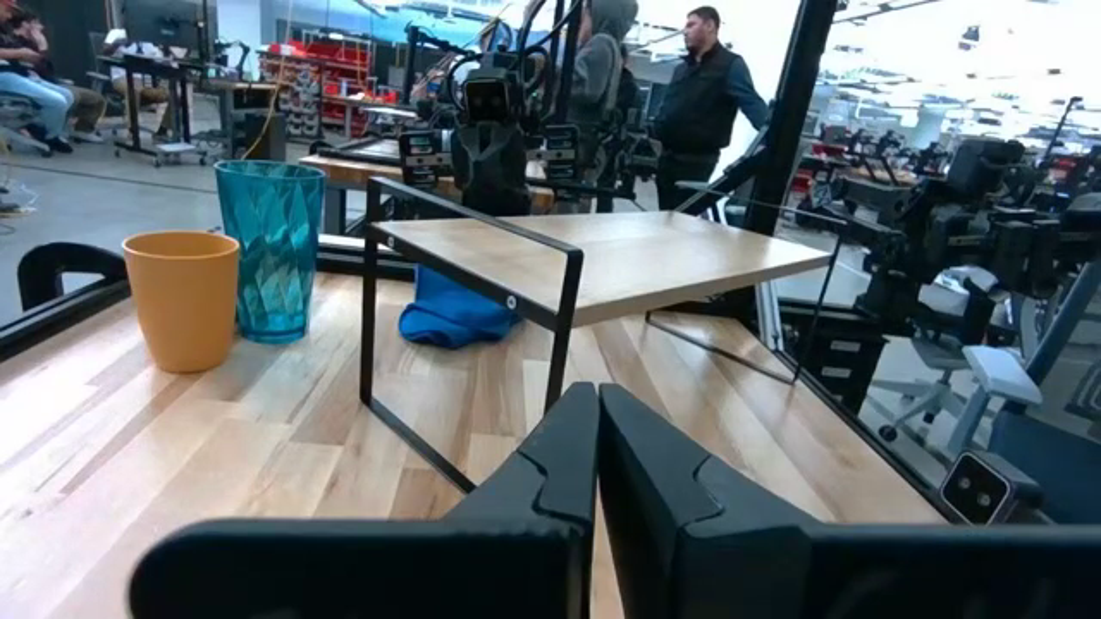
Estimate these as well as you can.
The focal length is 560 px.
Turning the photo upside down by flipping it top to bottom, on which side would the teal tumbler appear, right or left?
Left.

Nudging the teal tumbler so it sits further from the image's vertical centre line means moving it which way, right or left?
Left.

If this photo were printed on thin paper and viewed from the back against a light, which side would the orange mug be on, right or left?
Right.

